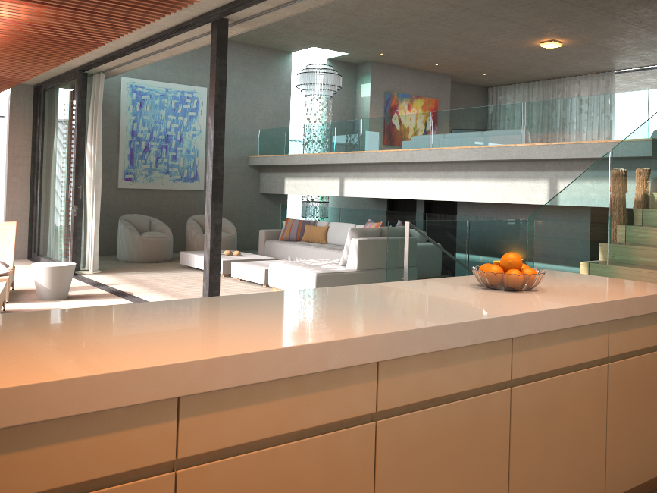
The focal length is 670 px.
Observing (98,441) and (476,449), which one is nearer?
(98,441)

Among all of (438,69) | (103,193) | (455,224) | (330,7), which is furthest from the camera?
(438,69)

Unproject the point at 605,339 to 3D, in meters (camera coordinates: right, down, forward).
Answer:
(1.10, 0.37, 2.69)

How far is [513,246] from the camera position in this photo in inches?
354

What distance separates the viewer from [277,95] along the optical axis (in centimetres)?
1424

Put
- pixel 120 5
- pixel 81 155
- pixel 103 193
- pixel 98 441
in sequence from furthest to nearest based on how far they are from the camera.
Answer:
pixel 103 193 → pixel 81 155 → pixel 120 5 → pixel 98 441

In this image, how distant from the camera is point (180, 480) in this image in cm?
163

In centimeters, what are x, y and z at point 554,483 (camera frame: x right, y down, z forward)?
(83, 86, 254)

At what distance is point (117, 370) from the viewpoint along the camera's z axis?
1496 mm

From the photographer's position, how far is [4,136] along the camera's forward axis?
58.6 feet

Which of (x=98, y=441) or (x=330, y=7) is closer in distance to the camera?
(x=98, y=441)

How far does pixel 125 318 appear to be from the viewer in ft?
6.74

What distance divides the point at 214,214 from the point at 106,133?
21.7ft

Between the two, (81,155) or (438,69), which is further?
(438,69)

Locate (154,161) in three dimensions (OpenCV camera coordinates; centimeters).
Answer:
(-331, -161, 1270)

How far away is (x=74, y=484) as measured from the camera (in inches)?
59.2

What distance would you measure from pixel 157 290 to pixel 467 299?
6.48 m

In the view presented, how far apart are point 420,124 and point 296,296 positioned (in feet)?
26.3

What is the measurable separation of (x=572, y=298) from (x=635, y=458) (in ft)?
2.53

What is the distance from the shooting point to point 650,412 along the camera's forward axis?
2.95m

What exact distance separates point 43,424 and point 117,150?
1155cm

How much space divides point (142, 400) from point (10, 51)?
23.7 ft

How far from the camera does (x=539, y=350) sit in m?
2.44
